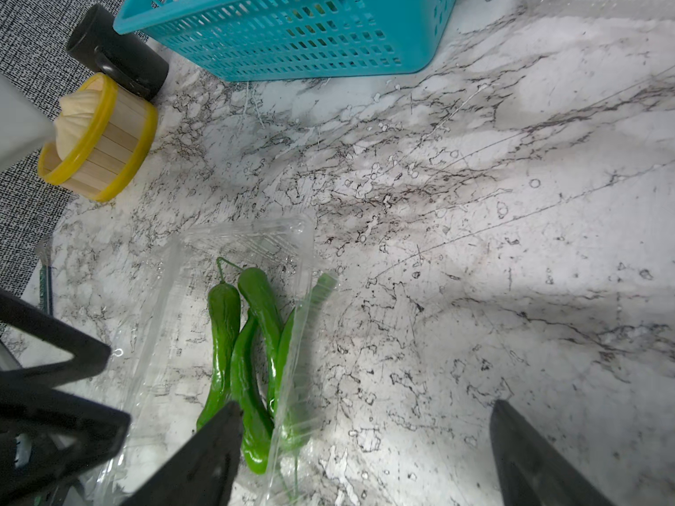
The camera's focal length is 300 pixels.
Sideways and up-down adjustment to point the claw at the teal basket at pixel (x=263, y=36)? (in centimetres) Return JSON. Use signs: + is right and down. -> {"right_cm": -8.8, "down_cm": -12.7}
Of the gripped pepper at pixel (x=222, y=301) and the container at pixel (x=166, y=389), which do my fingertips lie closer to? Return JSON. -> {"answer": "gripped pepper"}
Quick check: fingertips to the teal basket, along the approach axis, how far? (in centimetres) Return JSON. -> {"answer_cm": 23.4}
